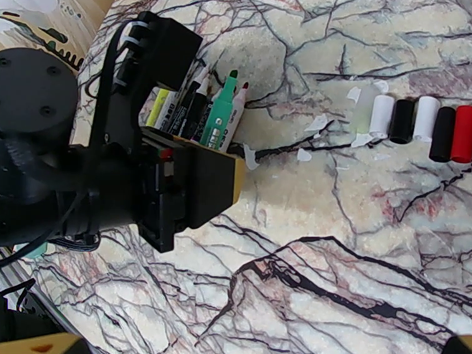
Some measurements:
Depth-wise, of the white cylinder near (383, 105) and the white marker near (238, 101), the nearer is the white cylinder.
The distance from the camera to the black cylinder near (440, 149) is 273 mm.
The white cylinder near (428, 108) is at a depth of 288 mm.
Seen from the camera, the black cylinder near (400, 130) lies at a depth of 298 mm.
